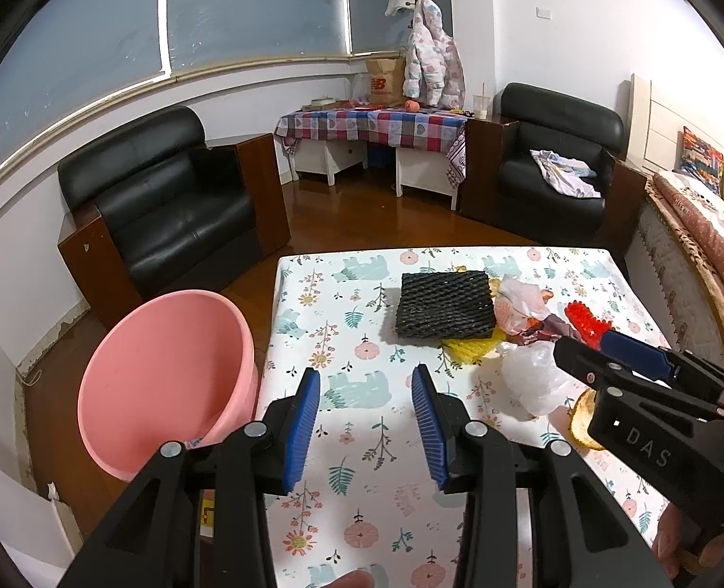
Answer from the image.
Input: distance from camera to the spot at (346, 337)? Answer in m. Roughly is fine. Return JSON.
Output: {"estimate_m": 0.29}
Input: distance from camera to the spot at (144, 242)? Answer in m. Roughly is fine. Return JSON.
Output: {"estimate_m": 0.82}
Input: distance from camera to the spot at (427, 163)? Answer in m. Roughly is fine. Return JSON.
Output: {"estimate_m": 1.48}
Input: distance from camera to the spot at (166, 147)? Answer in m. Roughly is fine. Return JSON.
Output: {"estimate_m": 1.05}
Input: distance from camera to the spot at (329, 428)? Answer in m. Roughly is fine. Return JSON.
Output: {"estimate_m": 0.22}
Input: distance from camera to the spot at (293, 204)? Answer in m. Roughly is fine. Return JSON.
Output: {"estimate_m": 1.76}
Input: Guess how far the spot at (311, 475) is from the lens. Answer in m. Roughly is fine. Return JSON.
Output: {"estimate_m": 0.19}
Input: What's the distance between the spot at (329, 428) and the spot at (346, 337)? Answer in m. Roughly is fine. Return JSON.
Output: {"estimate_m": 0.10}
